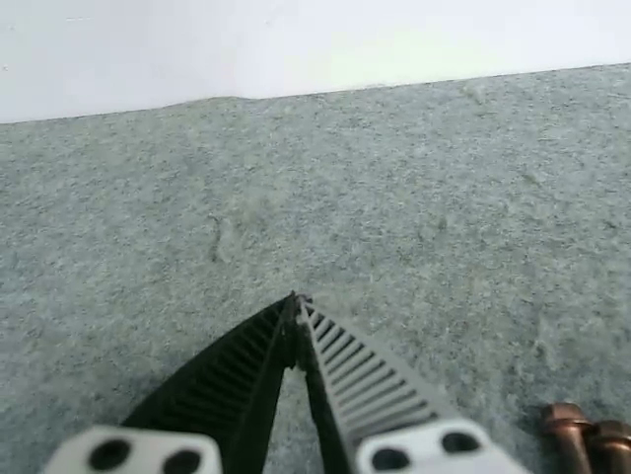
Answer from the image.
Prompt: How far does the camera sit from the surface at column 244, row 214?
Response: The depth is 30.4 centimeters.

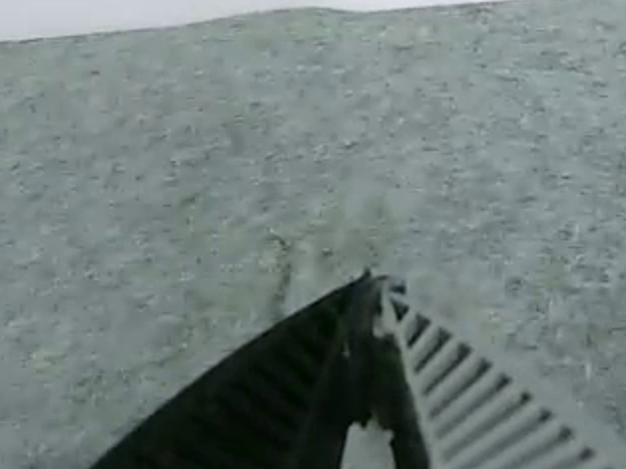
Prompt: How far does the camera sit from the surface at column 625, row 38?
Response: The depth is 38.3 centimeters.

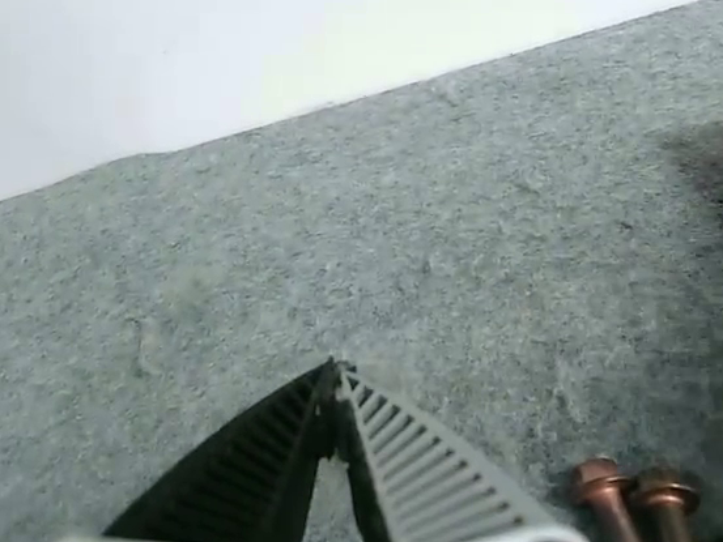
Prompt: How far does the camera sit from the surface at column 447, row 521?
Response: The depth is 8.6 centimeters.

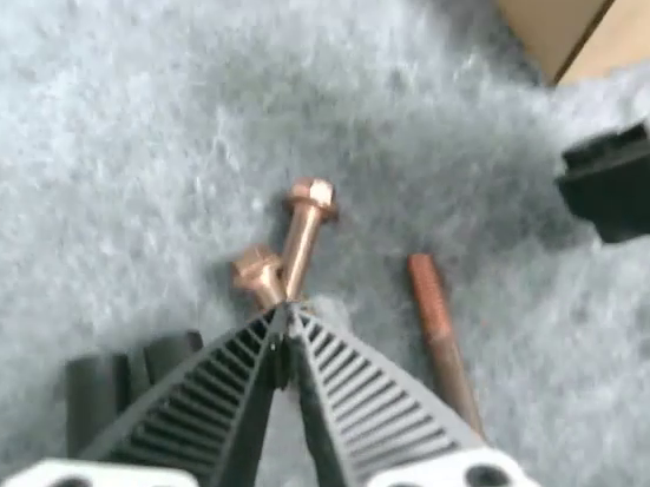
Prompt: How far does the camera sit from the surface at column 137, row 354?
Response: The depth is 16.8 centimeters.

